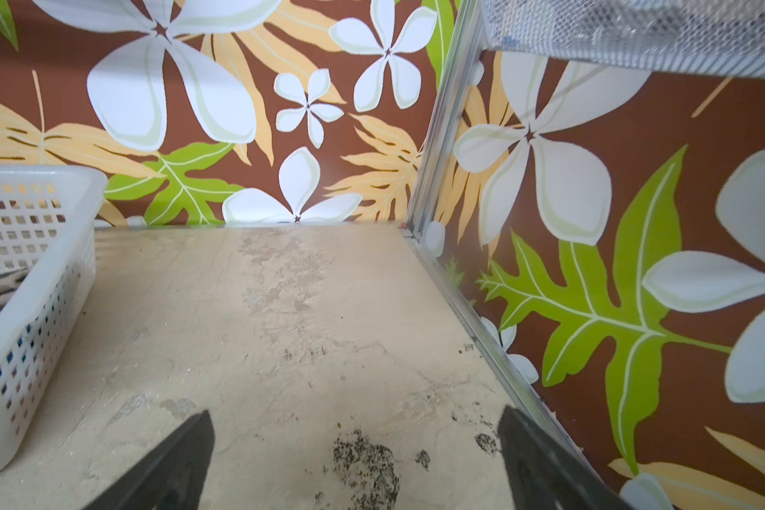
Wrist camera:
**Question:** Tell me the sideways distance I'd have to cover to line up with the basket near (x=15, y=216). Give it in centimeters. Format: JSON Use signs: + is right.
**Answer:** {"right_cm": -33.8}

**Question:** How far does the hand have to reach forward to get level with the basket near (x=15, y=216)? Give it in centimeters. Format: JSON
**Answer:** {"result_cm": 21.5}

